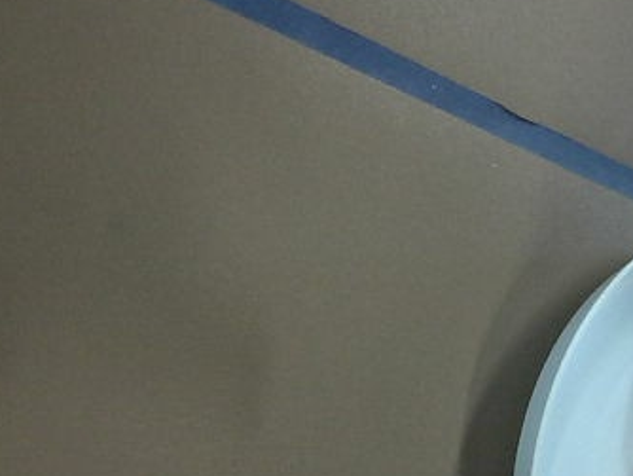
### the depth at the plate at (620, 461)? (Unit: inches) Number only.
10.6

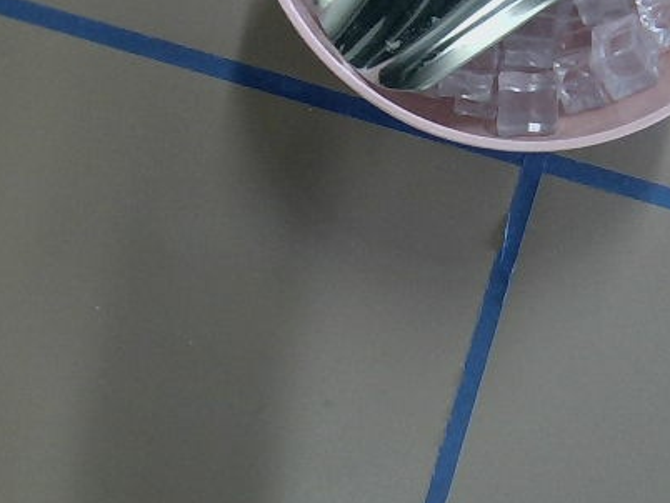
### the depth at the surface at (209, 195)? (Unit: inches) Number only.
14.7

